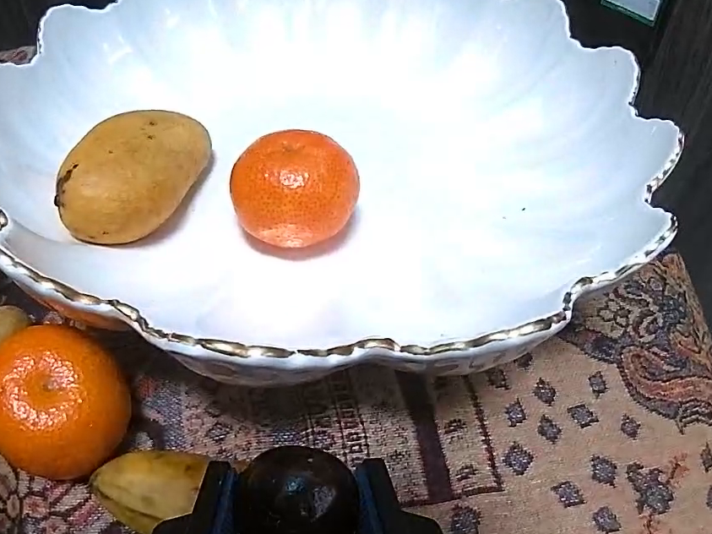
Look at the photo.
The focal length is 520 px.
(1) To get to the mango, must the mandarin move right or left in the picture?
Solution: Left.
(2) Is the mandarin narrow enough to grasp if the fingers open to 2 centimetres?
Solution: No.
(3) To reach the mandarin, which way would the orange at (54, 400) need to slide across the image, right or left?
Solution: Right.
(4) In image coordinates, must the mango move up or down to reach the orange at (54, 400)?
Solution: Down.
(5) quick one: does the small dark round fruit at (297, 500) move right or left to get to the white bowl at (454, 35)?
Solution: Right.
